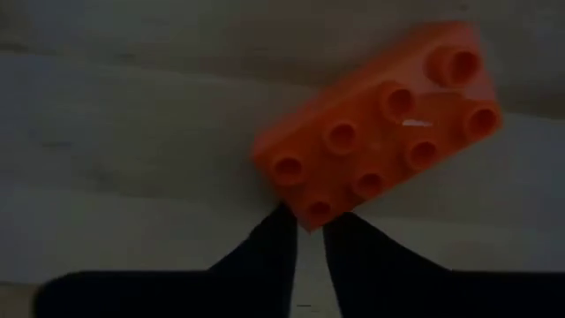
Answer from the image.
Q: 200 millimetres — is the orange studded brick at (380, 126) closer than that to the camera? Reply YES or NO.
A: YES
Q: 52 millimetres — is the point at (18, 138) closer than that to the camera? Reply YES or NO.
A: NO
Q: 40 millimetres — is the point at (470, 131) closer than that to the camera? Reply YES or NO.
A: NO
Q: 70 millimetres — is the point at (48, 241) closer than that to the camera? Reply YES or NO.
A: NO
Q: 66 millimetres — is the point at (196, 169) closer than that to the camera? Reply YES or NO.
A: NO
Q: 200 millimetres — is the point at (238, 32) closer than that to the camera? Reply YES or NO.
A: YES
